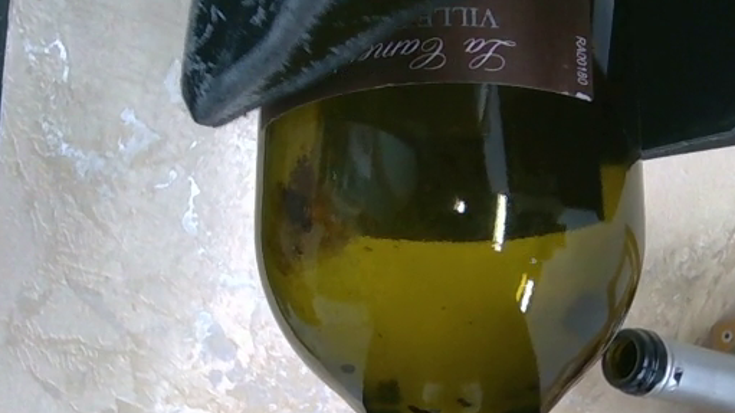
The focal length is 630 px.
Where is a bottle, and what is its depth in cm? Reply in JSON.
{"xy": [449, 177], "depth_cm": 9.0}
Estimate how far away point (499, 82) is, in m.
0.090
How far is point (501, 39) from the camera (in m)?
0.090
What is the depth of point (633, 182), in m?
0.107
